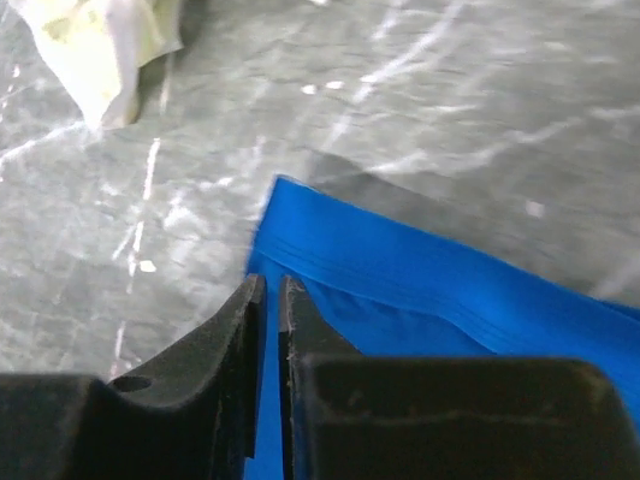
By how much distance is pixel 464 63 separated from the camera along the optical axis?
0.583ft

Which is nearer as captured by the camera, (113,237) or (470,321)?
(470,321)

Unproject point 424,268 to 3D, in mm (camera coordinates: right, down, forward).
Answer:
(37, 10, 192)

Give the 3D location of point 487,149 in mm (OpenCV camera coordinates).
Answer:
(57, -31, 181)

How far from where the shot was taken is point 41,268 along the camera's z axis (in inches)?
11.50

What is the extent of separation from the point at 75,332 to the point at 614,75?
28.3 centimetres

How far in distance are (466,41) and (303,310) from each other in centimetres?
11.5

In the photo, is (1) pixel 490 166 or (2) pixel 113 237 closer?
(1) pixel 490 166

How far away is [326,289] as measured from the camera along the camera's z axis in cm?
20.4

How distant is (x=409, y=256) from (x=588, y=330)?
0.062 m

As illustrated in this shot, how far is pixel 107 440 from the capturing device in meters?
0.035

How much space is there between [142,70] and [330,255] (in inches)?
4.86

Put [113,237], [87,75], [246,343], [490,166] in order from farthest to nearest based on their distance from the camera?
[113,237], [87,75], [490,166], [246,343]

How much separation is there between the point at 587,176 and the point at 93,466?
6.85 inches

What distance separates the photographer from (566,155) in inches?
6.77

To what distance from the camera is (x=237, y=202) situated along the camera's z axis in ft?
0.747

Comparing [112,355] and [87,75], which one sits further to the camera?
[112,355]

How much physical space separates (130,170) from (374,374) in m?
0.238

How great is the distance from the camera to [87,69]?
0.242 metres

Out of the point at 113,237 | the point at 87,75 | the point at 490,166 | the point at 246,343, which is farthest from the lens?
the point at 113,237

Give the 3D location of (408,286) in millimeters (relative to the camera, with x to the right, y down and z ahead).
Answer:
(32, 17, 194)

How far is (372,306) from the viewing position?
199 mm

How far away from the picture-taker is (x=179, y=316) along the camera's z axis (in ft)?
0.840
